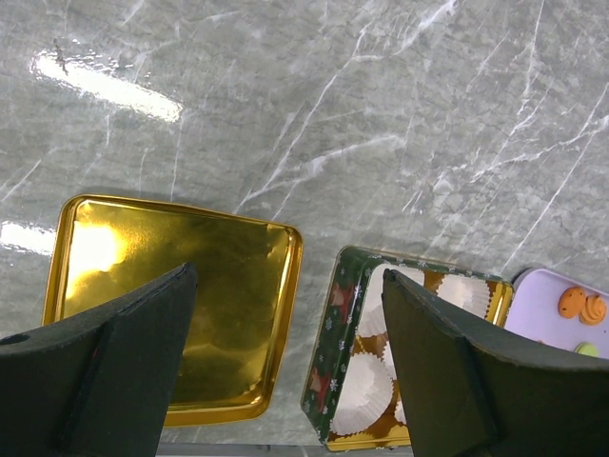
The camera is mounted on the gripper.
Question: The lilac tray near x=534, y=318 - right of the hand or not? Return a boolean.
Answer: true

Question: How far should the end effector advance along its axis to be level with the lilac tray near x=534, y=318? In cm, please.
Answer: 12.9

